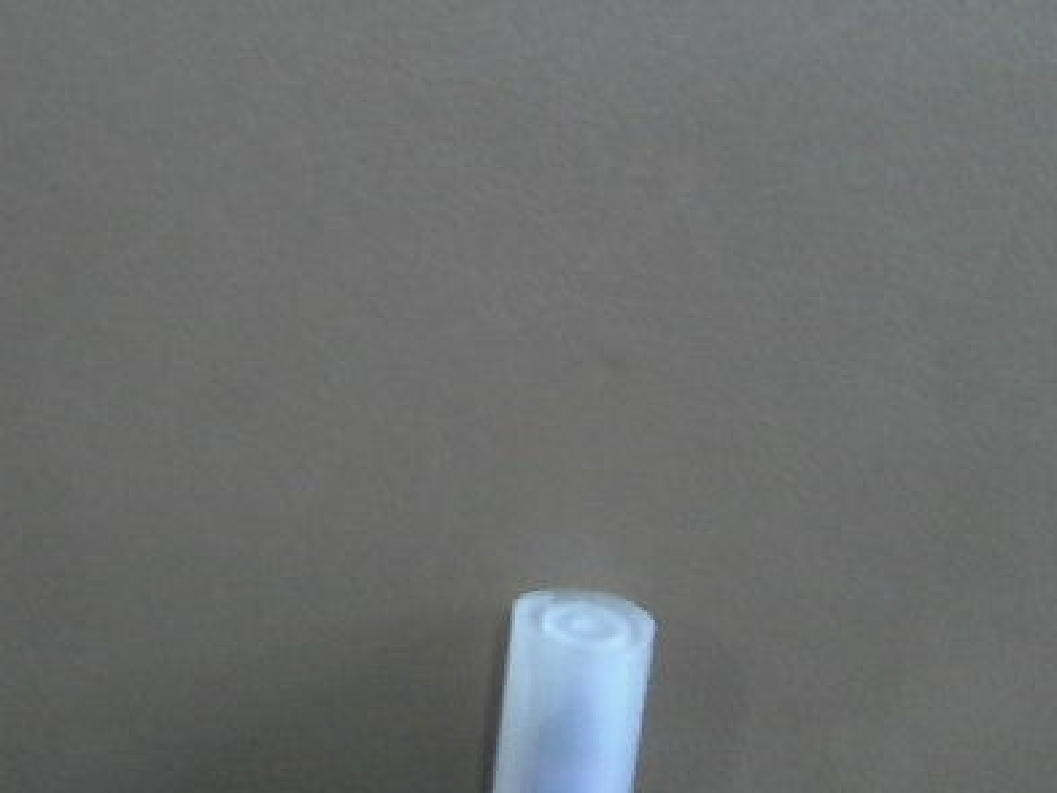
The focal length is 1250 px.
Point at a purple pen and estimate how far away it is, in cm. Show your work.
Position in the image: (575, 645)
Edge pixels: (497, 762), (631, 778)
Apparent size = sqrt((631 - 497)**2 + (778 - 762)**2) = 135 px
Actual size ~ 1.5 cm
Distance = focal length * actual size / apparent size = 1250 * 1.5 / 135 = 13.9 cm
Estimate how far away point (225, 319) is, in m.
0.137
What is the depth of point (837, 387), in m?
0.140
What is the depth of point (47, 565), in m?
0.142
